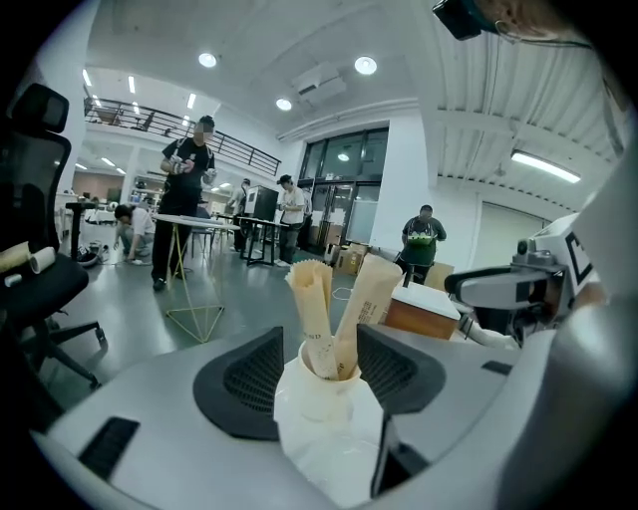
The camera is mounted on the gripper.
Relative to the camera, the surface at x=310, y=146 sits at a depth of 5.274 metres.
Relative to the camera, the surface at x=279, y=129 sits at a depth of 5.199 metres.
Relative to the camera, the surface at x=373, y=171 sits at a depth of 3.909 metres.
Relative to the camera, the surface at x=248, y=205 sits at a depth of 2.097 metres.
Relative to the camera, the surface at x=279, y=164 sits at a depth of 5.714 metres.
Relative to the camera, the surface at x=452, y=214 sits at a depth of 2.535 metres.
